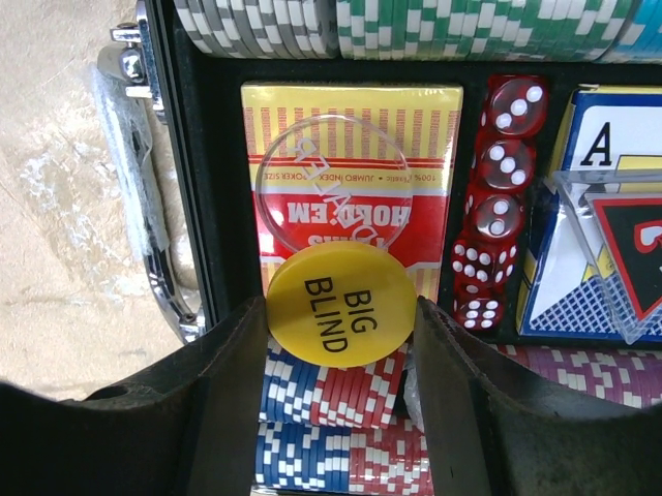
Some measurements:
the chip rows at <333, 413> observed depth: 172 mm
the red deck at <354, 114> observed depth: 135 mm
the blue-backed deck at <623, 134> observed depth: 130 mm
point <311, 79> observed depth: 135 mm
the open black case at <209, 176> observed depth: 134 mm
point <203, 380> observed depth: 79 mm
point <324, 71> distance from lens: 133 mm
